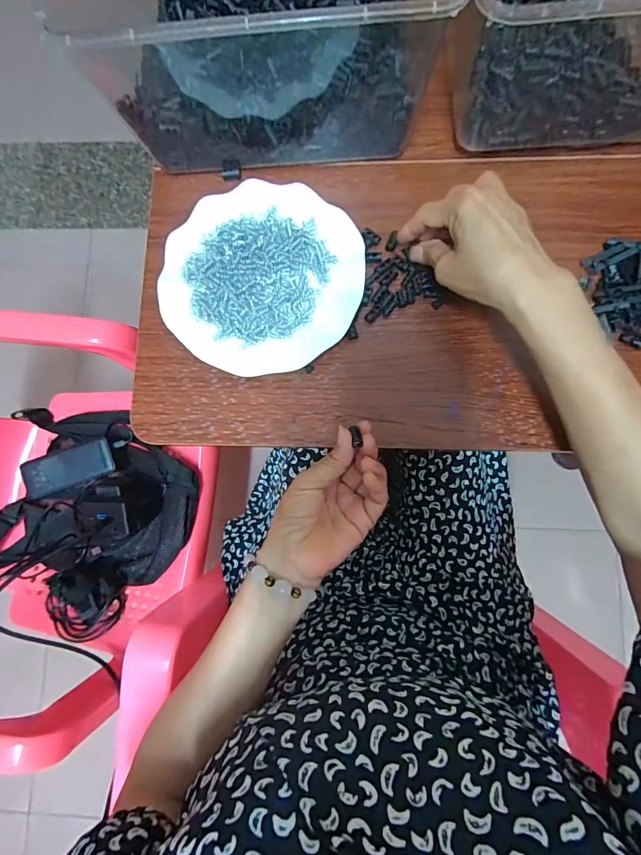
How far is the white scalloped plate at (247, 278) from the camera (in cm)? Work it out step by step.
Edge pixels: (157, 279), (365, 279)
Real size ≈ 19.9 cm
Apparent size = 365 - 157 = 208 px
Focal length ≈ 410 px
Depth = focal length * real size / apparent size = 410 * 19.9 / 208 = 39.2 cm
